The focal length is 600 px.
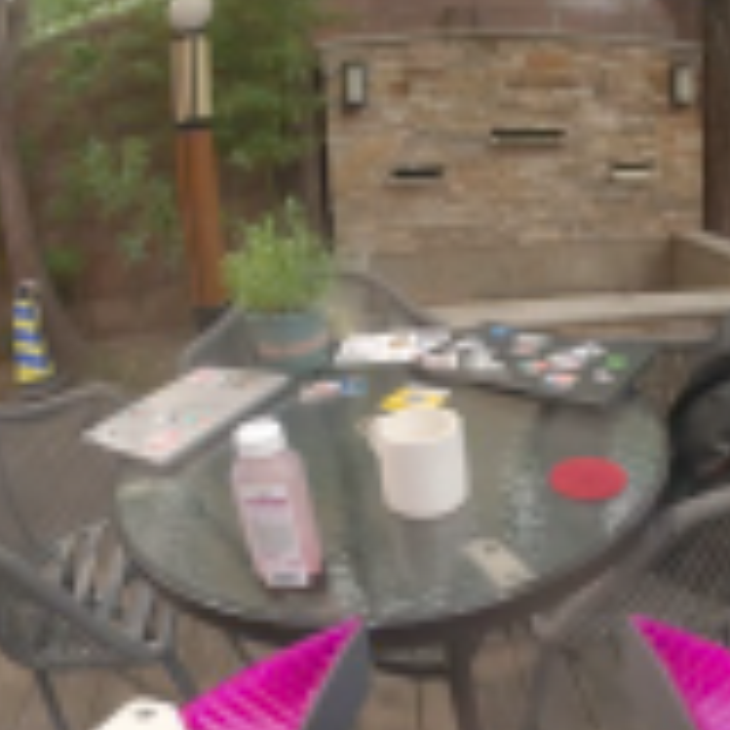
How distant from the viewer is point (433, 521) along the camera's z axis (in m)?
0.615

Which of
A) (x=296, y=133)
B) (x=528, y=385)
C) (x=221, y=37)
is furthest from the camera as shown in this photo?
(x=296, y=133)

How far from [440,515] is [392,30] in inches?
143.28

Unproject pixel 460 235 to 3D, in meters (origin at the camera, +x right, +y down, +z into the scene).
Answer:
(0.609, -0.864, 3.858)

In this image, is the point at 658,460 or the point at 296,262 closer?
the point at 658,460

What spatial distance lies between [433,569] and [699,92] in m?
4.125

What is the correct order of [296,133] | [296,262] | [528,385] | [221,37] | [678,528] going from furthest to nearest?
[296,133]
[221,37]
[296,262]
[528,385]
[678,528]

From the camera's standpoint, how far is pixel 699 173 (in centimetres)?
354.8

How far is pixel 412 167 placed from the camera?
3716 mm

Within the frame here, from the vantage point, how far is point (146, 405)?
3.271 ft

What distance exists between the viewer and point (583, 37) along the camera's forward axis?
3310mm

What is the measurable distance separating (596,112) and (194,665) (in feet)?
12.409

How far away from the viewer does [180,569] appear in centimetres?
58.6

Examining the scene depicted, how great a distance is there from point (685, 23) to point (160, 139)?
350.0 centimetres

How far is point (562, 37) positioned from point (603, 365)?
11.054 feet

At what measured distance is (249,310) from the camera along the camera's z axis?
3.512ft

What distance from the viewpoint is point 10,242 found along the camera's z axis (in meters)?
2.980

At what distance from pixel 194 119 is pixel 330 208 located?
1.308 metres

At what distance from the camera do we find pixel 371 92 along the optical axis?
139.51 inches

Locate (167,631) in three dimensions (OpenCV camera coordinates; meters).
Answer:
(-0.366, 0.447, 0.925)

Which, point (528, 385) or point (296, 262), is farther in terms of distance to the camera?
point (296, 262)

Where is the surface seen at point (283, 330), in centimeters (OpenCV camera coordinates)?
(-14.8, -6.1, 105.4)

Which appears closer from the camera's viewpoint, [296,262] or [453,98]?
[296,262]
